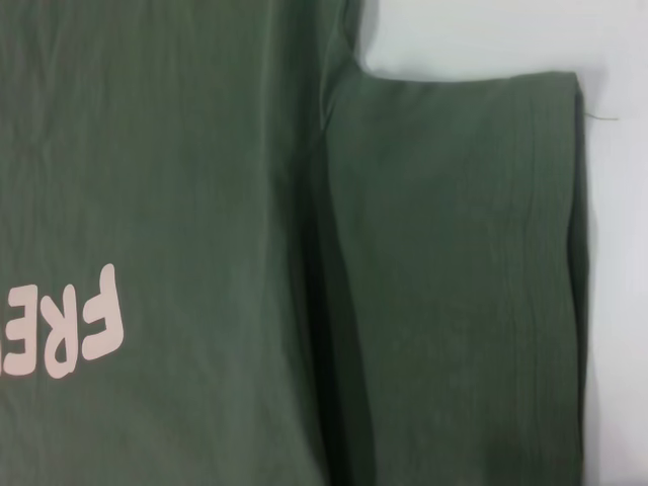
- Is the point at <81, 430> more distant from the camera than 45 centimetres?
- no
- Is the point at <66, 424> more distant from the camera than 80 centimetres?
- no
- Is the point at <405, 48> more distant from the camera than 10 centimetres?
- yes
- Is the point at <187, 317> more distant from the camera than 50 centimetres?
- no
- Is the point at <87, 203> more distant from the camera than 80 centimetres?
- no
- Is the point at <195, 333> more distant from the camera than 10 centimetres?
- yes
